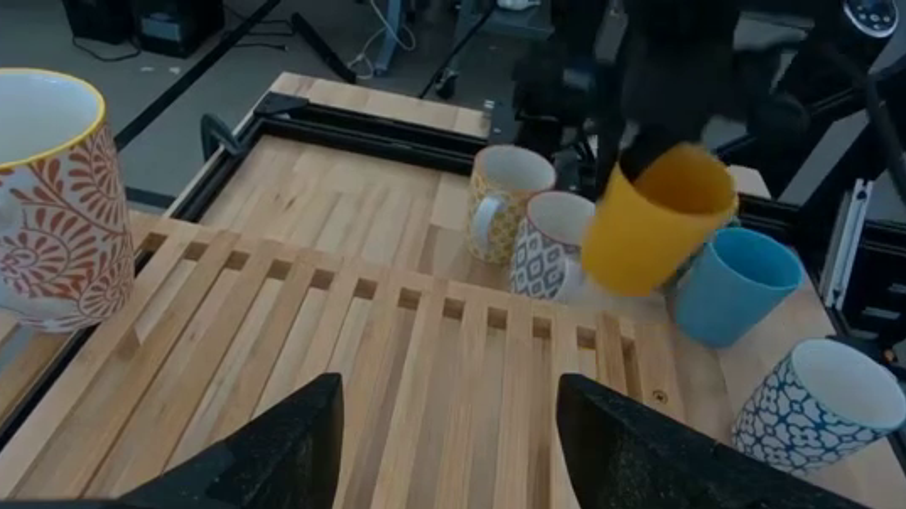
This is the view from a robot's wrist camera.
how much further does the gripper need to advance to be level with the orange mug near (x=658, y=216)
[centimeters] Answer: 27.4cm
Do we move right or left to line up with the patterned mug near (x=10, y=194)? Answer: left
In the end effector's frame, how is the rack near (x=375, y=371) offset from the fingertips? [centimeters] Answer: left 2.9cm, down 7.4cm, forward 16.3cm
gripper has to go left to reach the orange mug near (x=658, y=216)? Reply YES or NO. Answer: NO
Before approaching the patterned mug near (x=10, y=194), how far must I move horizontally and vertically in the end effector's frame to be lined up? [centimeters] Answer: left 16.5cm, up 2.5cm
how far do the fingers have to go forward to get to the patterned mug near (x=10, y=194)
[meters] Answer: 0.114m
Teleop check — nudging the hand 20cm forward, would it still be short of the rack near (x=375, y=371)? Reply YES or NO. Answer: NO
